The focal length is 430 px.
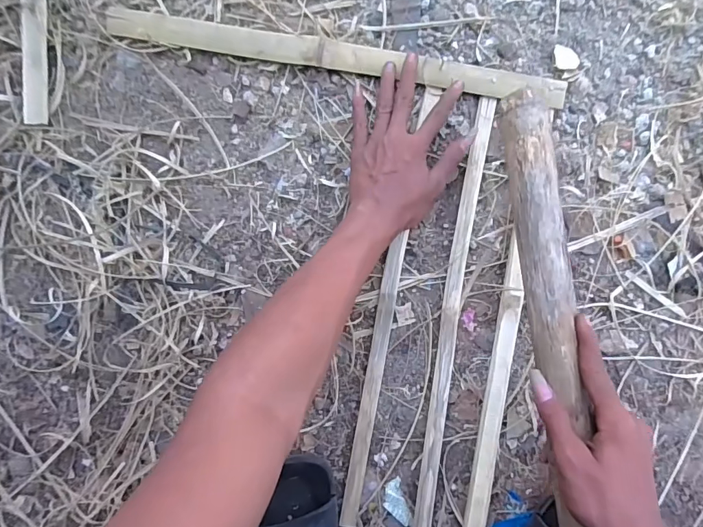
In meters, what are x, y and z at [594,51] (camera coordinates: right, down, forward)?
(0.266, -0.227, 0.472)

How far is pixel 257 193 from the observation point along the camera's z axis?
0.498 meters

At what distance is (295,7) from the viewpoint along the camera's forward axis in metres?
0.507

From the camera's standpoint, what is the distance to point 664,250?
17.40 inches

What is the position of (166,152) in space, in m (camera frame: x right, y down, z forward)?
(-0.199, -0.118, 0.505)

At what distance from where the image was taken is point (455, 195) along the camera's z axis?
47.9 centimetres

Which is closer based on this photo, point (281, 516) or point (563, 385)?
point (563, 385)

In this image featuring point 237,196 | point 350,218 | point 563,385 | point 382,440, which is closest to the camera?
point 563,385

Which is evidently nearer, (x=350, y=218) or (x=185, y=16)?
(x=350, y=218)

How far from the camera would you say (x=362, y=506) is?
439 mm

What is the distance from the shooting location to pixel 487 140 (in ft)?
1.534

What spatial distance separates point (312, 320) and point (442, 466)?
0.259 m

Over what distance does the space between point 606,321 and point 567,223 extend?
0.114 metres

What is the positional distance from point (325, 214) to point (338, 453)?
0.264 m

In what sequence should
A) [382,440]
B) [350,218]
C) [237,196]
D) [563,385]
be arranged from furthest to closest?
[237,196] → [382,440] → [350,218] → [563,385]

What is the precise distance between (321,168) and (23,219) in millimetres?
323

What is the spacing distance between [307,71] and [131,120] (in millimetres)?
201

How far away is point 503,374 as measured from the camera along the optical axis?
436 mm

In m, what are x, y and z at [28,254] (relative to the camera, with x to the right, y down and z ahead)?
(-0.347, -0.005, 0.502)

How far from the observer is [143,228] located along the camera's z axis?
0.496 m

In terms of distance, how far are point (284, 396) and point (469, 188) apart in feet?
0.986

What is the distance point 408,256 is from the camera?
46.9cm
